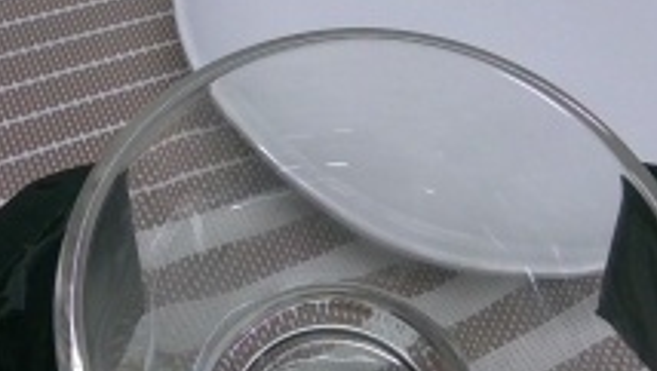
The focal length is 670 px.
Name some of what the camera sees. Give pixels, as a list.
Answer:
- clear glass tumbler [379, 320]

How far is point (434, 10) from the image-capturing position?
227mm

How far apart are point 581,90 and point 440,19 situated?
0.051 meters

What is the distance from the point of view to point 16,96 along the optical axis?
0.635ft

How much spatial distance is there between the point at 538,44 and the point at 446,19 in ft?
0.104

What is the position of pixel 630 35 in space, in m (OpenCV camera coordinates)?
(0.104, -0.052, 0.232)

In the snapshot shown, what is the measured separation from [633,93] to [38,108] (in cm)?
18.4

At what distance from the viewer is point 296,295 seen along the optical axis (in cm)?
14.6

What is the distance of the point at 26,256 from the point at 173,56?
143mm

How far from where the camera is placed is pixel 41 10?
8.39 inches

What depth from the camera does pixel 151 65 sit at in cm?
20.6

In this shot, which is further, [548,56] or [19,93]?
[548,56]

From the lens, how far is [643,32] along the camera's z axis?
0.767 ft

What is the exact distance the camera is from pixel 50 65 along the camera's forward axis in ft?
0.660

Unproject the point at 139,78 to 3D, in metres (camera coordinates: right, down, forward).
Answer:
(-0.057, -0.032, 0.203)

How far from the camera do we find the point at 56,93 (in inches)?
7.70
